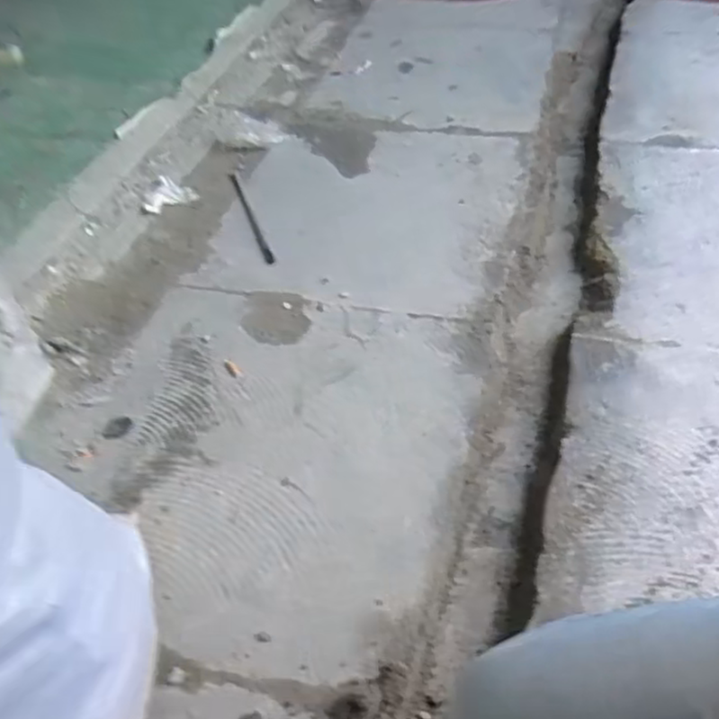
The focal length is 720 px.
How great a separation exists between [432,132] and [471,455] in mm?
851

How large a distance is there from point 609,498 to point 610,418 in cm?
12.6

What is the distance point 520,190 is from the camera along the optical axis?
54.55 inches

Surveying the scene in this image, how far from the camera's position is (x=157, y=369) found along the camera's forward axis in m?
1.085

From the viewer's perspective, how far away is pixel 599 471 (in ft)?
2.938

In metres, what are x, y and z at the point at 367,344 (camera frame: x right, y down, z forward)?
(0.012, -0.023, 1.092)

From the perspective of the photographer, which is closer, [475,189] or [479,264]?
[479,264]

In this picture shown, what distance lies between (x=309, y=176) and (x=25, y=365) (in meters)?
0.702

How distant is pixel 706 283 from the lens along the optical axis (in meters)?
1.130

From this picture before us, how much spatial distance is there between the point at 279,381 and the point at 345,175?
1.876 ft

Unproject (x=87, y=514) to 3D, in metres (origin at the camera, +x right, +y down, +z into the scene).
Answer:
(-0.256, 0.146, 0.682)

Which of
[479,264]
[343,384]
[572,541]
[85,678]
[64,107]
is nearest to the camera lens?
[85,678]

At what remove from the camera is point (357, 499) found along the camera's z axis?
2.951ft

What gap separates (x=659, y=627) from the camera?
458 mm

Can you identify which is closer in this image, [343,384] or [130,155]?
[343,384]

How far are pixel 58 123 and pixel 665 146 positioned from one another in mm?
1262

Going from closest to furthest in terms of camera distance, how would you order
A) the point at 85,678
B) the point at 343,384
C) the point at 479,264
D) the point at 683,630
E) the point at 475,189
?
the point at 683,630 → the point at 85,678 → the point at 343,384 → the point at 479,264 → the point at 475,189

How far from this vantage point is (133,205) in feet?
4.596

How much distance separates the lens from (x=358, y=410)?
99.7cm

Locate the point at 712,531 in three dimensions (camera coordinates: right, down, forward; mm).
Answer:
(411, 200, 826)

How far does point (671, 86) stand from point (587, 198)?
0.391 m

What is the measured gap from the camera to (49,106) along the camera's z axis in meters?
1.539

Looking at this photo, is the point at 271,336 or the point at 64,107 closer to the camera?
the point at 271,336
